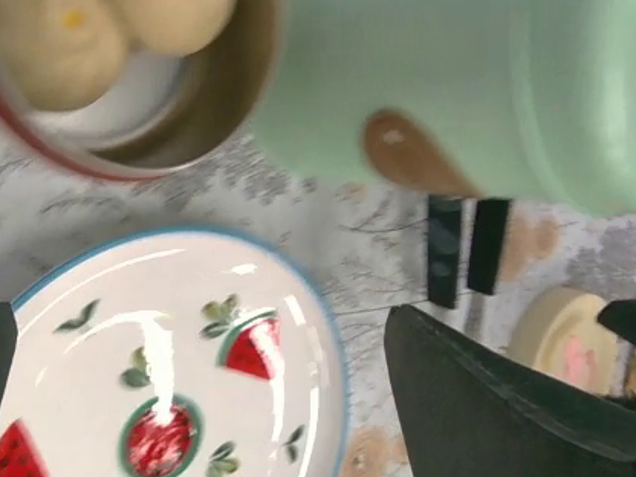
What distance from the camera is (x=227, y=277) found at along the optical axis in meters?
0.292

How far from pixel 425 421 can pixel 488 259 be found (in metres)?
0.283

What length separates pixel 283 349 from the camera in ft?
1.055

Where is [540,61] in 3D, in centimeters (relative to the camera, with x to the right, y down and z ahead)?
(5.6, -4.5, 17.8)

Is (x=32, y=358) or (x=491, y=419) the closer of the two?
(x=491, y=419)

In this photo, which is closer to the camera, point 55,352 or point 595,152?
point 595,152

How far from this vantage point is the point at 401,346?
0.469 feet

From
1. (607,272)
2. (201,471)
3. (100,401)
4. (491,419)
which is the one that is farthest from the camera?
(607,272)

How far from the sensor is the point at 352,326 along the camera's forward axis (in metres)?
0.366

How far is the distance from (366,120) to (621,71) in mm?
76

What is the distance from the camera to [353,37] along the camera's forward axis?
0.222 metres

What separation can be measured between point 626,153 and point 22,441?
22.3cm

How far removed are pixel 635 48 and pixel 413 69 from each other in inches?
2.23

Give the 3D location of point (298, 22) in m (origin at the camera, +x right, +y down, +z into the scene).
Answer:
(-0.008, -0.080, 0.245)

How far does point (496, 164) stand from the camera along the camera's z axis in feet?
0.649

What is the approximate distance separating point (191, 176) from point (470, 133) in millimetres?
131

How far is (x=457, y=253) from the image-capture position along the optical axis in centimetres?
37.4

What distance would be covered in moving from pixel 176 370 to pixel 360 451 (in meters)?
0.149

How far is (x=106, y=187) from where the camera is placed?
255 mm

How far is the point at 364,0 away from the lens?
0.723ft

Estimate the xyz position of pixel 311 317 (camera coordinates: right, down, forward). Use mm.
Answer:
(-5, 38, 320)

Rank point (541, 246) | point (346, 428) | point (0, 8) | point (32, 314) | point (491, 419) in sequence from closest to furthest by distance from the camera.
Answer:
point (491, 419) < point (0, 8) < point (32, 314) < point (346, 428) < point (541, 246)

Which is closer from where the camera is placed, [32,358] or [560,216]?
[32,358]
